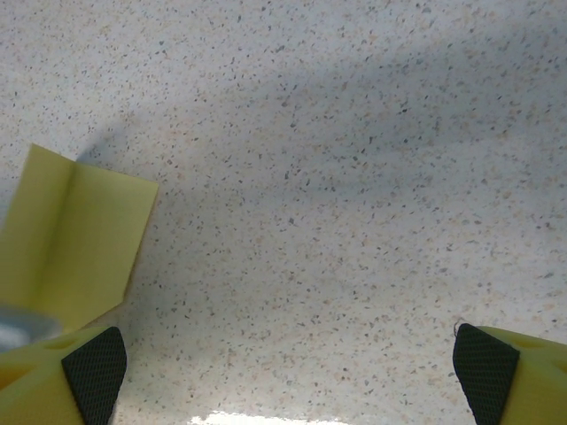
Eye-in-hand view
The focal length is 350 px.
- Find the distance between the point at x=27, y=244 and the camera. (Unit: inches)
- 11 in
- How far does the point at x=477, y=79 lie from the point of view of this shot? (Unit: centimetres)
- 21 cm
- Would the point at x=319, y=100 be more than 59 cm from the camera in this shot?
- No
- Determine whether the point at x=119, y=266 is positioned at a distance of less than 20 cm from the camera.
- No
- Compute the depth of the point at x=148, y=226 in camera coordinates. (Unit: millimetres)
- 272 mm
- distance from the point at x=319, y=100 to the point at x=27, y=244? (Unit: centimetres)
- 25 cm
